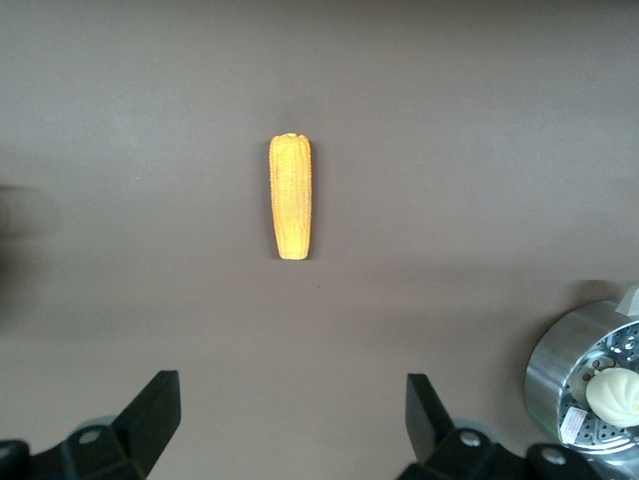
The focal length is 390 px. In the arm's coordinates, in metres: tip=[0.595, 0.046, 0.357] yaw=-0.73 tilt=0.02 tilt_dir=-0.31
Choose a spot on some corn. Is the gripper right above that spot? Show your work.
Corn: at (290, 155)
Going straight down, the gripper lands at: (306, 259)
Gap right in the picture ~ -0.018 m
Gap up in the picture ~ 0.128 m
Picture right, in the arm's axes = (cos(yaw), sin(yaw)) = (cos(-0.73), sin(-0.73)) = (0.745, -0.667)
Picture up, in the arm's axes = (-sin(yaw), cos(yaw)) = (0.667, 0.745)
Move = gap right * picture right + gap up * picture up = -0.018 * (0.745, -0.667) + 0.128 * (0.667, 0.745) = (0.072, 0.107) m
Goal = tip + move = (0.595, 0.046) + (0.072, 0.107) = (0.667, 0.153) m
Distance to move = sqrt(0.072**2 + 0.107**2) = 0.129 m
Lined up (within 0.02 m)? 0.129 >= 0.02, so no
